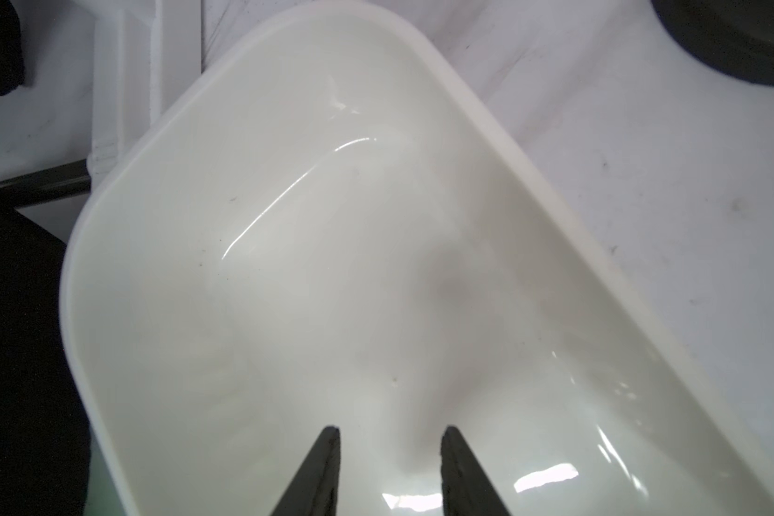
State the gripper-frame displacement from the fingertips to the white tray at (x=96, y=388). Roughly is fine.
To get to the white tray at (x=96, y=388): 107 millimetres to the left, 0 millimetres up and 20 millimetres forward.
